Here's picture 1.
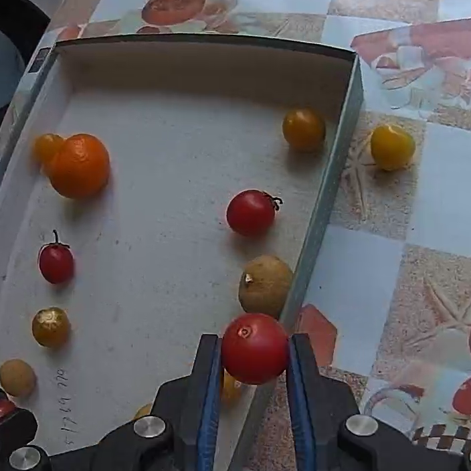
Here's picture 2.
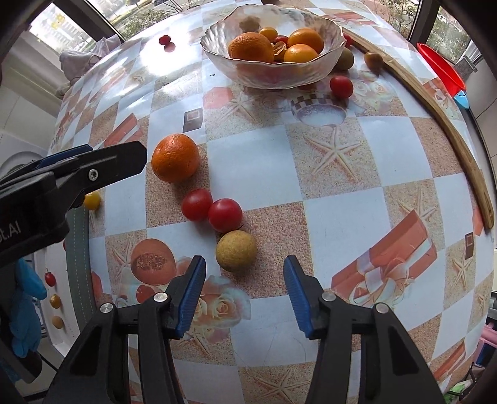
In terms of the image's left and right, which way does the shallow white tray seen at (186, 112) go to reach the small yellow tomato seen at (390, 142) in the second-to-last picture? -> right
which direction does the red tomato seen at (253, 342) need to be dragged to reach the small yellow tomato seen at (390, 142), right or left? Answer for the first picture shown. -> right
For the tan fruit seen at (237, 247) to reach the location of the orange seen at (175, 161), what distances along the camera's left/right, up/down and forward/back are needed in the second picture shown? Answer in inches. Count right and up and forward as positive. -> -1.7, 2.1, 0.4
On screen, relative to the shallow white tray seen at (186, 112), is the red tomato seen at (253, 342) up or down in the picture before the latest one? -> down
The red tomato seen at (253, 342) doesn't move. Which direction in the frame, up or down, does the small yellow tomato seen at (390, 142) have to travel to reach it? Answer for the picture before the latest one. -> down
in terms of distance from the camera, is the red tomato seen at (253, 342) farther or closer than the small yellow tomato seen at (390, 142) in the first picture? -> closer
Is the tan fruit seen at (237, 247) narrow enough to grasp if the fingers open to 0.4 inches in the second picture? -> No.
